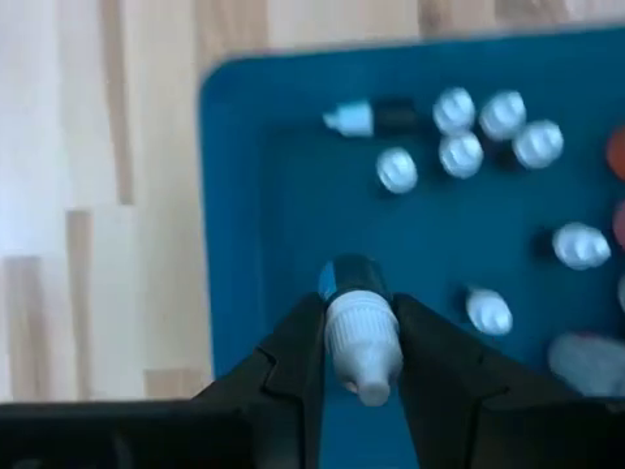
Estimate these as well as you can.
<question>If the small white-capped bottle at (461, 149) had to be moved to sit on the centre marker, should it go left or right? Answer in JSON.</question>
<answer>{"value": "left"}</answer>
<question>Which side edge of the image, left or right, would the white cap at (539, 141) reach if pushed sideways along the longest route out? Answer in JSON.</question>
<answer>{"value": "left"}</answer>
